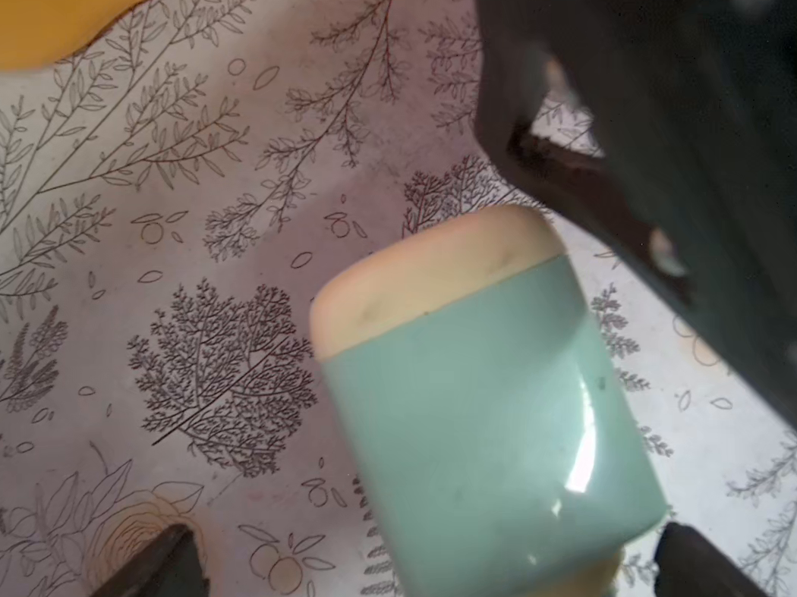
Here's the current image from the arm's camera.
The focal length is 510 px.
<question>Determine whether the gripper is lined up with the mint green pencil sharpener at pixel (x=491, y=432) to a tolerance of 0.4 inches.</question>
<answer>no</answer>
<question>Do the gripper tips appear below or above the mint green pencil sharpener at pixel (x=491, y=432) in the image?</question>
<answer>below</answer>
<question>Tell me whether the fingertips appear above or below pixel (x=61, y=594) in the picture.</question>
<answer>above</answer>
